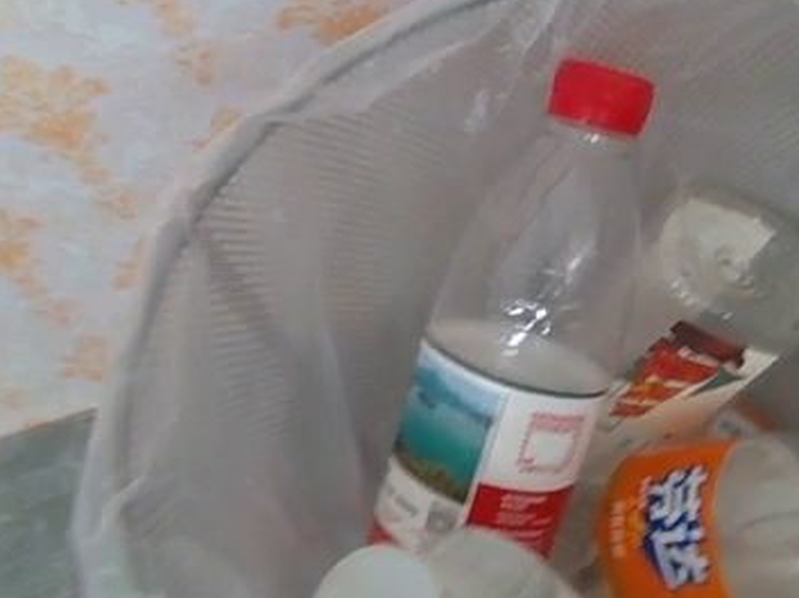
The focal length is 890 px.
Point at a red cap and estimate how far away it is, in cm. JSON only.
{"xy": [596, 96], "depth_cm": 28.2}
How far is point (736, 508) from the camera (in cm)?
28.5
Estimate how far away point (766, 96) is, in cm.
31.3
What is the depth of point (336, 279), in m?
0.309
